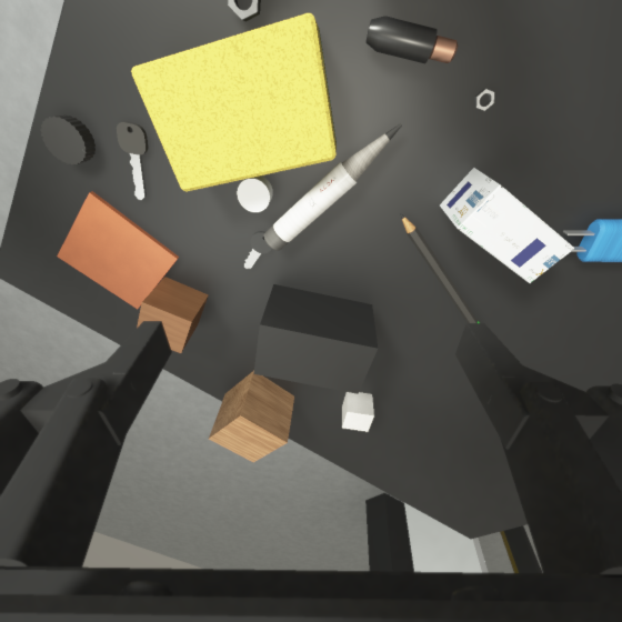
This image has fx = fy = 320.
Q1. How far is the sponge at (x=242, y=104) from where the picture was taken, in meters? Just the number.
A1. 0.176

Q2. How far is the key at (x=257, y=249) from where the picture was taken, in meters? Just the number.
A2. 0.266

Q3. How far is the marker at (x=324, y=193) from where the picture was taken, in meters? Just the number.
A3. 0.220

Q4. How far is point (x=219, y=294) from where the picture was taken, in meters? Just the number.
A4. 0.300

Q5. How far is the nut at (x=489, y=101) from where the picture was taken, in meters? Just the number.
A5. 0.195

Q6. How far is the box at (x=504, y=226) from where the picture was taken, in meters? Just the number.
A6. 0.195

